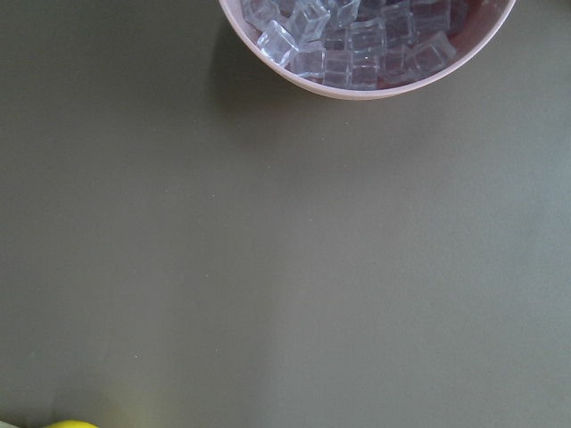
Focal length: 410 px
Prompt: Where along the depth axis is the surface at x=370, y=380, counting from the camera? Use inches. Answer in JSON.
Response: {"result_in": 14.0}

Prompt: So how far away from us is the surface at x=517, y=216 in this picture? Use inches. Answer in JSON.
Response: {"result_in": 13.7}

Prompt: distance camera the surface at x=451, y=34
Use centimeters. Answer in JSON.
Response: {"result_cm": 30.7}

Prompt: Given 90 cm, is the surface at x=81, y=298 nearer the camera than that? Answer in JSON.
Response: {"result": true}

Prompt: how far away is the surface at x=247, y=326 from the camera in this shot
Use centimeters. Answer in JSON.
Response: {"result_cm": 35.9}

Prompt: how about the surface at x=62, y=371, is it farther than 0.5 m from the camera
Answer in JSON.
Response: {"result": false}

